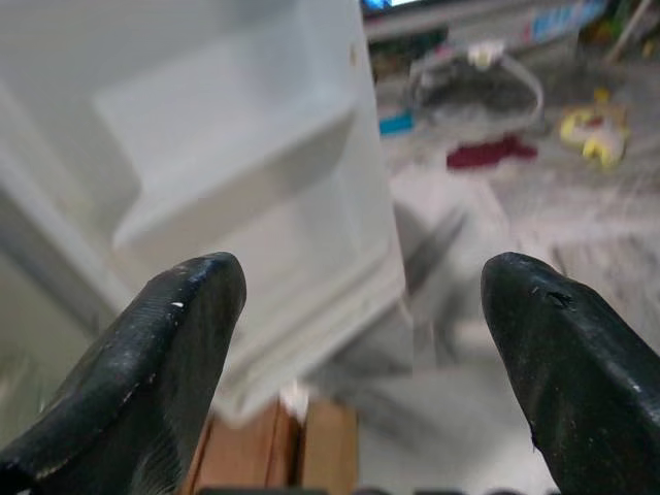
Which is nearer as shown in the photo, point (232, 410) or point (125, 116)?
point (125, 116)

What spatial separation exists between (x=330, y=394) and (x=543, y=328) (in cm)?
88.3

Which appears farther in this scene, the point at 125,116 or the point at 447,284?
the point at 447,284

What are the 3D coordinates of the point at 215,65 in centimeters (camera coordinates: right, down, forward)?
(-12.4, -18.7, 43.3)

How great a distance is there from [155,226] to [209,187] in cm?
7.0

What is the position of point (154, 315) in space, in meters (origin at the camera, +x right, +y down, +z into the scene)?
(-0.028, 0.011, 0.066)

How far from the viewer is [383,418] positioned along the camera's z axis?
85.0 cm

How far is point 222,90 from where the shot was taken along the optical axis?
0.450 meters

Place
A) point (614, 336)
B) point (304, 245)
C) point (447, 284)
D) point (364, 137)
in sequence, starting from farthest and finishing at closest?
point (447, 284), point (304, 245), point (364, 137), point (614, 336)

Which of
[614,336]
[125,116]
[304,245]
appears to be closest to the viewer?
[614,336]

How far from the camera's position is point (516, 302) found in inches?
3.39

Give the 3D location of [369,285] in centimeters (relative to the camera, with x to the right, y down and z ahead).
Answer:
(5.6, 6.2, 67.4)

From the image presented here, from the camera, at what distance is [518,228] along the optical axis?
1.141 m

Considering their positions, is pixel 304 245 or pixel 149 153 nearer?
pixel 149 153

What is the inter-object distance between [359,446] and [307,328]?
1.103 feet

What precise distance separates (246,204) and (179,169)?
104mm

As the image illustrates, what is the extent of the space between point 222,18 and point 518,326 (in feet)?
1.422

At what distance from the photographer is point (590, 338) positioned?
6.5cm

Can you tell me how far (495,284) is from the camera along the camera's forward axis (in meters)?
0.096

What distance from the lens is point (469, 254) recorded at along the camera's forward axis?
3.643ft

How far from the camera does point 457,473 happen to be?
755 millimetres

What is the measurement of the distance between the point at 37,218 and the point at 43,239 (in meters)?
0.089

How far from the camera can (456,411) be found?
0.831 meters
